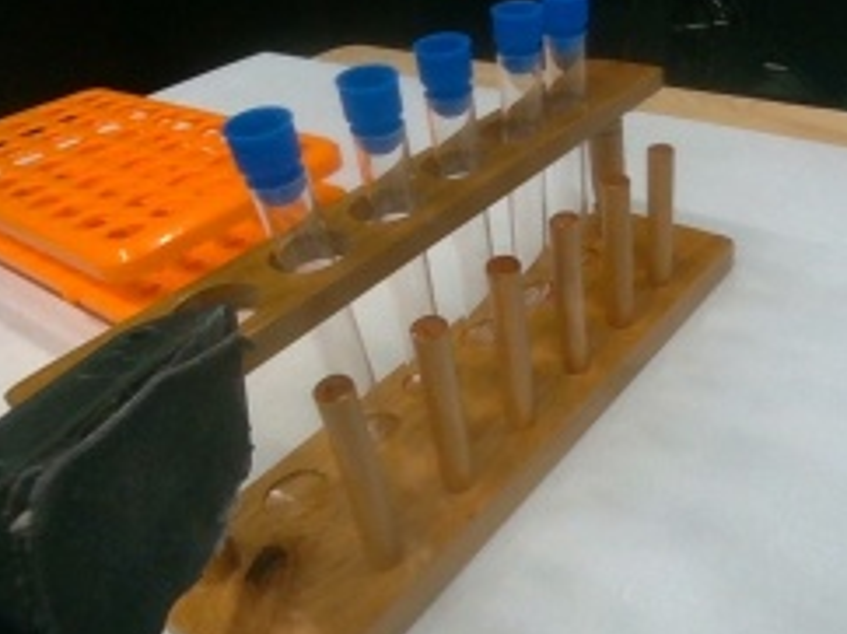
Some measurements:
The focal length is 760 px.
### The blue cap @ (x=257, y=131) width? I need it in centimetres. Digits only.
1.5

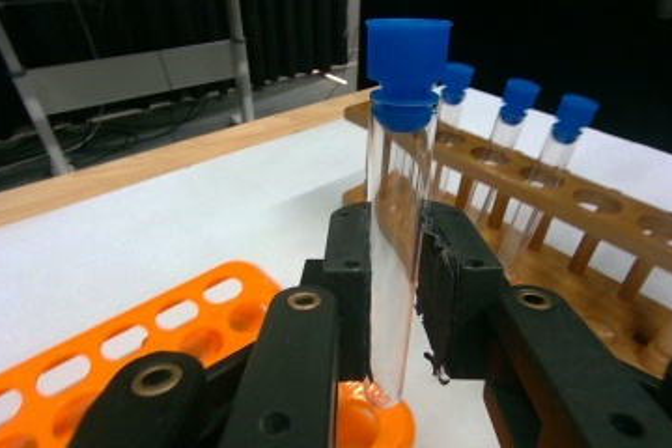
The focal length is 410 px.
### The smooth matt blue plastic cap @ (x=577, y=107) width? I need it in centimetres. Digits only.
1.6

